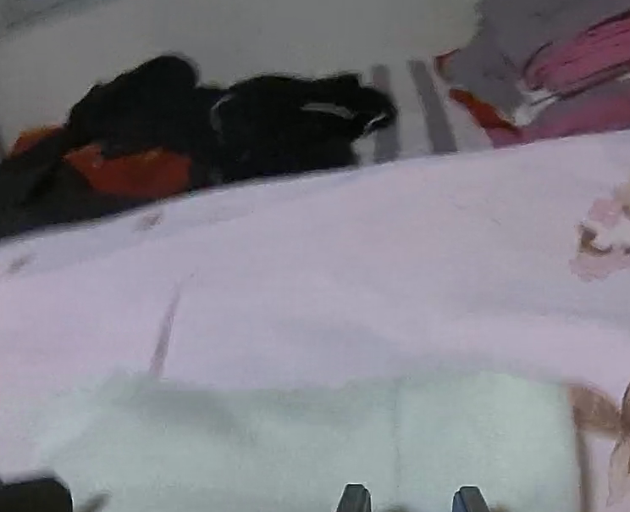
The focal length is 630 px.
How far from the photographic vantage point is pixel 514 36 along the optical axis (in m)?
1.34

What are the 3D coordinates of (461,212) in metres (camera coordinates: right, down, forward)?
(0.085, -0.027, 0.365)

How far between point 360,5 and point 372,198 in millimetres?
1577

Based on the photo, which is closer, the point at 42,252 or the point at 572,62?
the point at 42,252

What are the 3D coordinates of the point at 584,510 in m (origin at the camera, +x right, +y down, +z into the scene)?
(0.092, 0.087, 0.191)

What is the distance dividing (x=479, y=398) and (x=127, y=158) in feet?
3.73

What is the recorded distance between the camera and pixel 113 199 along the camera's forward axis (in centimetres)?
112.0

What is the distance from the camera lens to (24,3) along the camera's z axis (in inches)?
71.43

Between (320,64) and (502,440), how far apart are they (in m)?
1.81

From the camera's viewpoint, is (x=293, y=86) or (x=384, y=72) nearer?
(x=293, y=86)

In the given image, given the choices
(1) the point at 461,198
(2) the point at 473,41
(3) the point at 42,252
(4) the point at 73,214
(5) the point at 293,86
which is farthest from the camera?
(2) the point at 473,41

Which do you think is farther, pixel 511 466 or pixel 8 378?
pixel 8 378

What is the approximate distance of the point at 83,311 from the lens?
14.38 inches

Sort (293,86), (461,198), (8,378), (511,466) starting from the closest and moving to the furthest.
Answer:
(511,466)
(8,378)
(461,198)
(293,86)

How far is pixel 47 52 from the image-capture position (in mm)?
1865

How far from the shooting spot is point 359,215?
0.38 m

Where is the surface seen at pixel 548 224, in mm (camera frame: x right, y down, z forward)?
(130, -20, 339)

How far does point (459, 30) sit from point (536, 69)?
2.235ft

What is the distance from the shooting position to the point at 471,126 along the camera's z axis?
1238mm

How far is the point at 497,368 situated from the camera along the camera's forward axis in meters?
0.26

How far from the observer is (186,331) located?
322 millimetres

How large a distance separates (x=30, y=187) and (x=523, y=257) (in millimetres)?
1079

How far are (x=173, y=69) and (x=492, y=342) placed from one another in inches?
54.26
